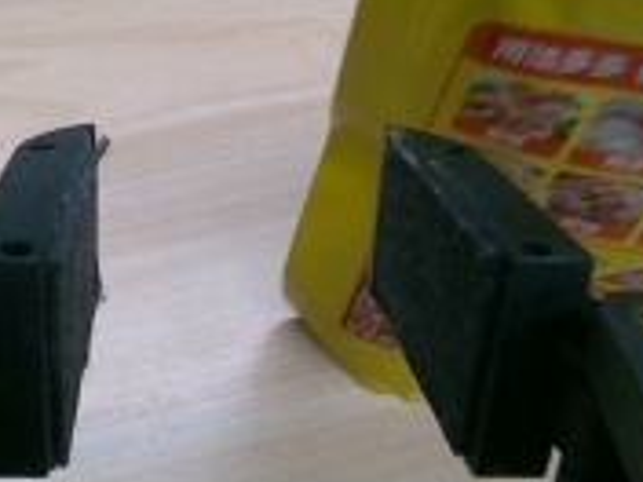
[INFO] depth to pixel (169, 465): 155 millimeters
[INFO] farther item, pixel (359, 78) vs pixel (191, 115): Pixel (191, 115)
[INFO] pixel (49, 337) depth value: 77 millimeters
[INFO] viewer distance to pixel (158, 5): 237 millimeters
